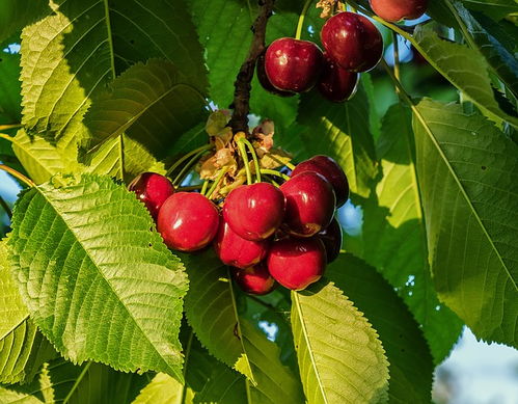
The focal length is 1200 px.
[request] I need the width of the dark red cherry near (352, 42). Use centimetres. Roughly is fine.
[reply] 2 centimetres.
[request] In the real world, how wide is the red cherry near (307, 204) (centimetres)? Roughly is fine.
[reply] 2 centimetres.
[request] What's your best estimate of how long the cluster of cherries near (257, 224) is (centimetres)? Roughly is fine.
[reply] 7 centimetres.
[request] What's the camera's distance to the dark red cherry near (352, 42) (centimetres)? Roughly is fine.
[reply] 43 centimetres.
